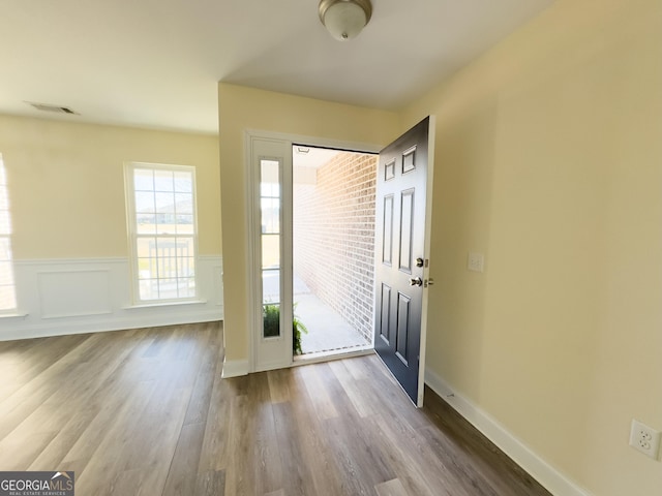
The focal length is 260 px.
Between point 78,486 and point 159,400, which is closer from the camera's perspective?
point 78,486

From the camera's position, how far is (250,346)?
7.47 feet

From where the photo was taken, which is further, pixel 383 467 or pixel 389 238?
pixel 389 238

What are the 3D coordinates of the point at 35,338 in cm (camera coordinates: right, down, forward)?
(-331, 101, 290)

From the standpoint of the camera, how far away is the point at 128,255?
3230mm

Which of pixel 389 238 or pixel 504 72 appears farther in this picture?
pixel 389 238

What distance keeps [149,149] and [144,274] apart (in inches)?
62.0

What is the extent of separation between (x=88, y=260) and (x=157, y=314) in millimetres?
998

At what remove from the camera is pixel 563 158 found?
49.6 inches

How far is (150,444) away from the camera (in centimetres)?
154

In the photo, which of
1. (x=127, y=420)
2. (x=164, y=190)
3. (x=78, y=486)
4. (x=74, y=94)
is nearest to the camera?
(x=78, y=486)

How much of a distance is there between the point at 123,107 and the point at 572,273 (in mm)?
3772

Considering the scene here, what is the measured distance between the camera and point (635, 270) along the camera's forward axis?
1022mm

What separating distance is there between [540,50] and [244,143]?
1.96 m

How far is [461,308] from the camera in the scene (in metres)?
1.85

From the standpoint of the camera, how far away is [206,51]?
5.48ft

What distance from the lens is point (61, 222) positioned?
117 inches

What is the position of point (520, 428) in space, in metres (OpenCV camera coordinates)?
(1.07, 1.02, 1.46)

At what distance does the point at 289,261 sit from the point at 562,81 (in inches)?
81.8

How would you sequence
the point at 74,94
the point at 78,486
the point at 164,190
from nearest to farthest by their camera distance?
the point at 78,486 < the point at 74,94 < the point at 164,190

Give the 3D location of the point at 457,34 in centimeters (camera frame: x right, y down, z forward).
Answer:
(74, -124, 150)

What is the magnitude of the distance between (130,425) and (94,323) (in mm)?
2131

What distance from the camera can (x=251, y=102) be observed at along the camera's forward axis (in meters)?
2.13
